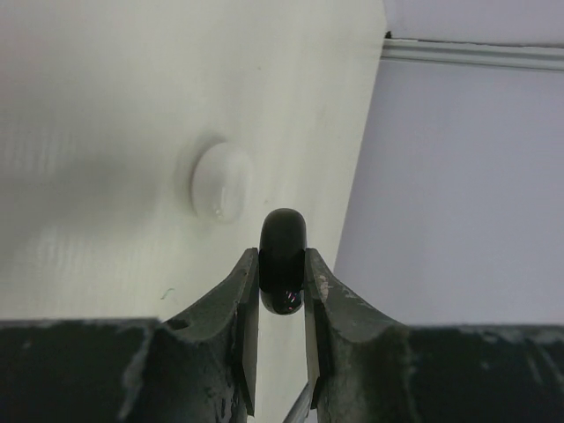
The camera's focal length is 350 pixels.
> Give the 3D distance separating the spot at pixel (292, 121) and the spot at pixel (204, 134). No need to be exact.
130 mm
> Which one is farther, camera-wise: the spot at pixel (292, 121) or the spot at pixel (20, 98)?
the spot at pixel (292, 121)
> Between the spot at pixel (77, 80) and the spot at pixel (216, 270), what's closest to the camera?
the spot at pixel (77, 80)
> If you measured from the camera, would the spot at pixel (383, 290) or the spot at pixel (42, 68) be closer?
the spot at pixel (42, 68)
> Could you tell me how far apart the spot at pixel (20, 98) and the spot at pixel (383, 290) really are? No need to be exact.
688 mm
